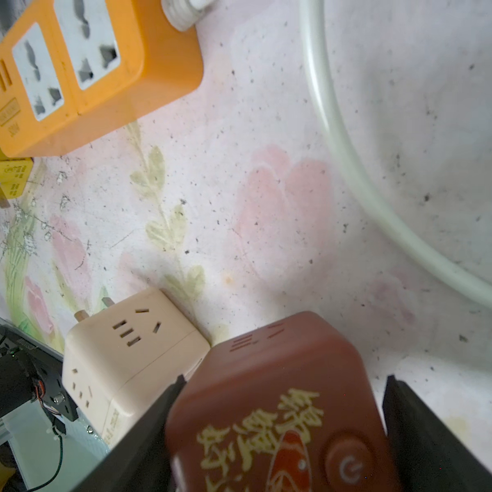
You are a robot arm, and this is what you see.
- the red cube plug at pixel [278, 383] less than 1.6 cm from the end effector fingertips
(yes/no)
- no
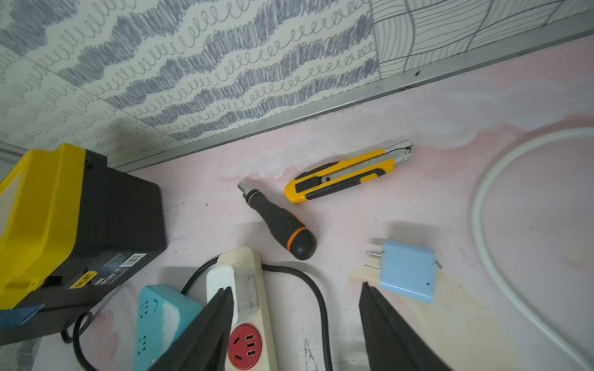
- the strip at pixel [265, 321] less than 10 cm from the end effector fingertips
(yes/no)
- no
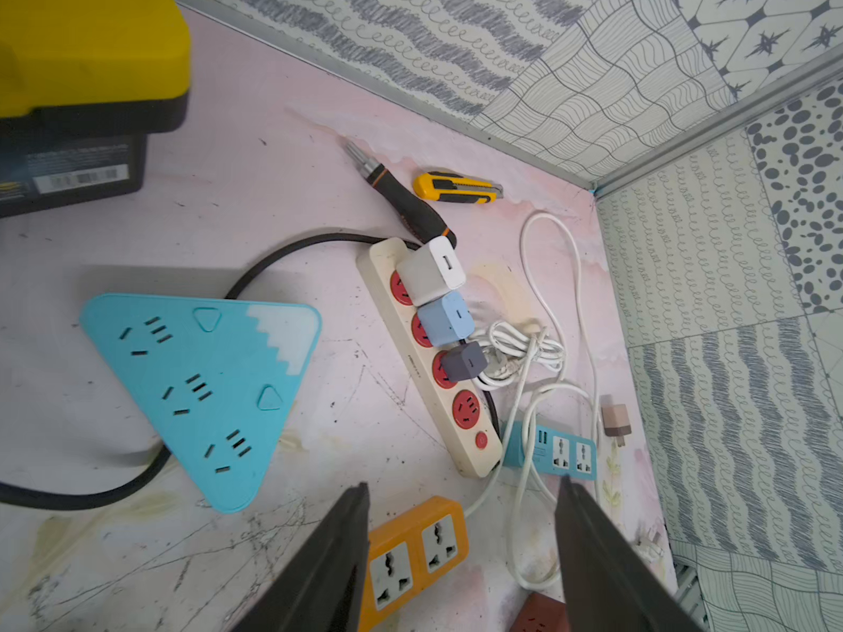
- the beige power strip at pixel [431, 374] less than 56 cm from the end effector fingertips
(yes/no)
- yes
